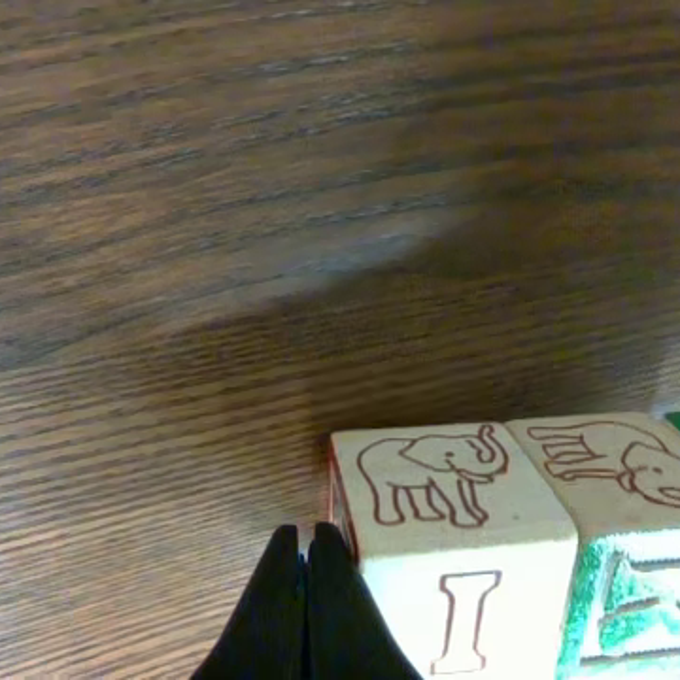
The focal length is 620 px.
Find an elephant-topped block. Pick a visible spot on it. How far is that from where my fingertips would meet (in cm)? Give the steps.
Where the fingertips would meet: at (307, 558), depth ~ 9.5 cm
Elephant-topped block: at (448, 512), depth ~ 8.7 cm
Ahead = object depth - fingertip depth = 8.7 - 9.5 = -0.8 cm
Right of the fingertips ~ 2.0 cm
Down from the fingertips ~ -0.9 cm
Straight-line distance = sqrt(ahead**2 + right**2 + down**2) = sqrt((-0.8)**2 + 2.0**2 + (-0.9)**2) = 2.3 cm
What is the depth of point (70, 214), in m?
0.082
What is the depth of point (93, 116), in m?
0.079
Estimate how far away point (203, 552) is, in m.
0.109
